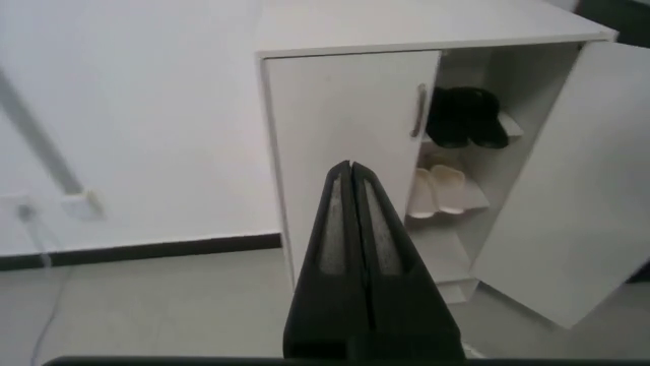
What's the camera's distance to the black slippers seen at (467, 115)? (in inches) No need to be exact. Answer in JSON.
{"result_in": 27}
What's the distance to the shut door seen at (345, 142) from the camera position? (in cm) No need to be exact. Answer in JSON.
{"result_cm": 54}
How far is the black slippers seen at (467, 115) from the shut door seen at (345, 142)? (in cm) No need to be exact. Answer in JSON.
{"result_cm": 31}
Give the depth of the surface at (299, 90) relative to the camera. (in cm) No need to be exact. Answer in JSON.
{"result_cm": 47}
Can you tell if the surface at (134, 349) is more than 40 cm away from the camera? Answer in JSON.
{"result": true}
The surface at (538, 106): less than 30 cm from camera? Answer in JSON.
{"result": false}
